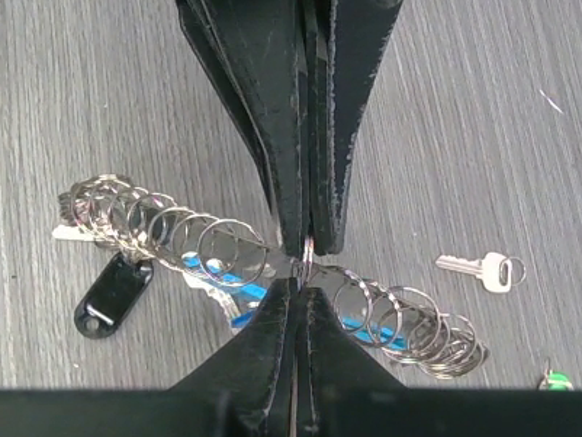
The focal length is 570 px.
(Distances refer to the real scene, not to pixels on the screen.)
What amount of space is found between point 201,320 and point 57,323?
68 mm

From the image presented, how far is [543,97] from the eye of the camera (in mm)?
381

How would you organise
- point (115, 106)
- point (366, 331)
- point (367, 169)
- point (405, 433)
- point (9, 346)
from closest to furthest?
point (405, 433), point (366, 331), point (9, 346), point (115, 106), point (367, 169)

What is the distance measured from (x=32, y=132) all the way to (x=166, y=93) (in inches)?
2.77

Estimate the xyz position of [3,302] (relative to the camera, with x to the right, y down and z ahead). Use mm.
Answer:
(-135, 40, 269)

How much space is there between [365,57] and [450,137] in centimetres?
25.0

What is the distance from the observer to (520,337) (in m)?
0.339

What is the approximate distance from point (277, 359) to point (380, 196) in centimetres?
25.0

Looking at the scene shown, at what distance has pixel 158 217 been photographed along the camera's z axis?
18.5 centimetres

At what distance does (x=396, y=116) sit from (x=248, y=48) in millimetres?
246

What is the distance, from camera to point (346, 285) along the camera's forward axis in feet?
0.556

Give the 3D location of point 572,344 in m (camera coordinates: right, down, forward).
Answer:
(0.176, 0.079, 0.348)

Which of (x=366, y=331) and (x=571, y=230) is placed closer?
(x=366, y=331)

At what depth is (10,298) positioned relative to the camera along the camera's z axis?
27.0 centimetres

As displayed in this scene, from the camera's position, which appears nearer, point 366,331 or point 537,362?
point 366,331

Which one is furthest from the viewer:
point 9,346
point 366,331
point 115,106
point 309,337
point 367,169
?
point 367,169

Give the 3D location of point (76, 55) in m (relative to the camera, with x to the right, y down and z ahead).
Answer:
(-0.113, -0.085, 0.302)

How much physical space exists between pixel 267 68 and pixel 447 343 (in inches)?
4.39

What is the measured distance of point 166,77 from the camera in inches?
12.30

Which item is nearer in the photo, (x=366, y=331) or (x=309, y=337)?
(x=309, y=337)

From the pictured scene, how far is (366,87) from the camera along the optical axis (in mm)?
125

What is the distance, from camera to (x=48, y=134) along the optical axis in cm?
29.0

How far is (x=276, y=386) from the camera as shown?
0.260ft
